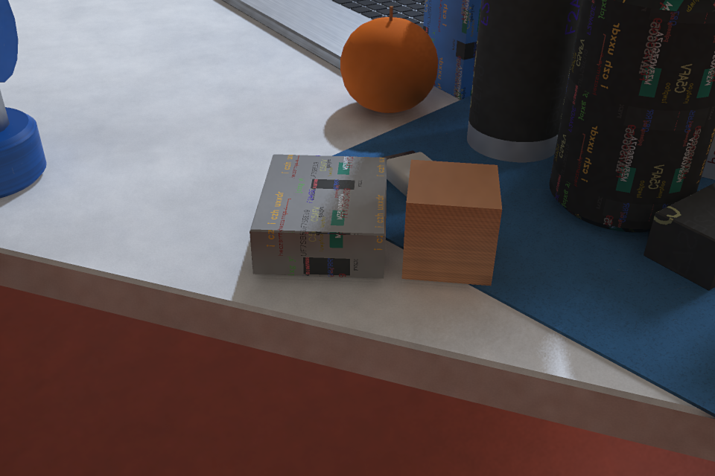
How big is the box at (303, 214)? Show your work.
True size ≈ 6.7 cm
Edges: (254, 213), (385, 218)
Apparent size = √((385 − 254)² + (218 − 213)²) = 131 px
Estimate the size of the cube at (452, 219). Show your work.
True size ≈ 6.4 cm
Edges: (449, 282), (456, 162)
Apparent size = √((456 − 449)² + (282 − 162)²) = 120 px
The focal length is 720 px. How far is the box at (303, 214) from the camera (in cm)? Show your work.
Distance = focal length × true size ÷ apparent size = 720 × 6.7 ÷ 131 = 36.8 cm
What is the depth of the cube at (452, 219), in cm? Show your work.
Distance = focal length × true size ÷ apparent size = 720 × 6.4 ÷ 120 = 38.4 cm
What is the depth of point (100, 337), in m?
1.275
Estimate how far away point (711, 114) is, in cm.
37.4
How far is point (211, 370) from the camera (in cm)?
121.1
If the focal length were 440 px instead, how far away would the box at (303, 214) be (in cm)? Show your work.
Distance = focal length × true size ÷ apparent size = 440 × 6.7 ÷ 131 = 22.5 cm
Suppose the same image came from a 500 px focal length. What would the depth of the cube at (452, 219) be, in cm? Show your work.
Distance = focal length × true size ÷ apparent size = 500 × 6.4 ÷ 120 = 26.7 cm
